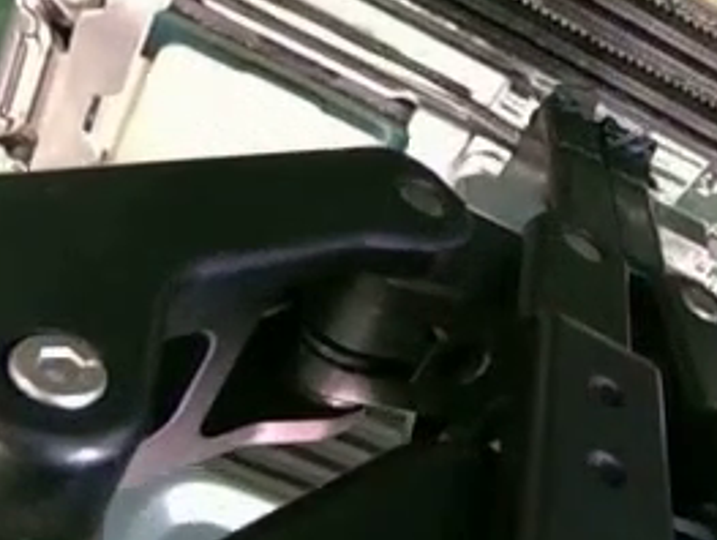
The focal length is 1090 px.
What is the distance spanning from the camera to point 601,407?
0.09m

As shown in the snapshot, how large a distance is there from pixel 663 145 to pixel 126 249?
10.7 centimetres

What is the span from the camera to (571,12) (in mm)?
153

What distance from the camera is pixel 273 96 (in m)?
0.17

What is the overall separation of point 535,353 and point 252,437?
1.21 inches

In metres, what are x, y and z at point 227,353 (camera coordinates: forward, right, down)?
(0.100, -0.012, 0.007)

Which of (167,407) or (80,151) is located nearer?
(167,407)

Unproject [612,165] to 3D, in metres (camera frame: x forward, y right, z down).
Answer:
(0.142, 0.034, -0.014)

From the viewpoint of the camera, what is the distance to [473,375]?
104mm

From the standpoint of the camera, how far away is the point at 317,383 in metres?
0.11

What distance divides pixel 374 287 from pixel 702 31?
7.8cm

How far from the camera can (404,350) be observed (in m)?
0.11

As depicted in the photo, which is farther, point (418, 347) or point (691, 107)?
point (691, 107)

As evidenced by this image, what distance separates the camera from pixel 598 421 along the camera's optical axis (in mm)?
85

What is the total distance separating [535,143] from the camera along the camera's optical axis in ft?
0.48

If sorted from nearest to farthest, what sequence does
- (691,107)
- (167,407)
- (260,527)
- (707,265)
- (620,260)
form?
1. (260,527)
2. (167,407)
3. (620,260)
4. (691,107)
5. (707,265)

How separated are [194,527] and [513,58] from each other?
0.445 ft

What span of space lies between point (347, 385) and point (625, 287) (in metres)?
0.03

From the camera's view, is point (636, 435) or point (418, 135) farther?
point (418, 135)

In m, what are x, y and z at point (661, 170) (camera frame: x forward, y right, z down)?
(0.173, 0.050, -0.016)

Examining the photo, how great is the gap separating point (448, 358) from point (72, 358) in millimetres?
42

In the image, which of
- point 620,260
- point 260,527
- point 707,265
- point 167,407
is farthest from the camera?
point 707,265

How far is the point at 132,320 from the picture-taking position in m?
0.08
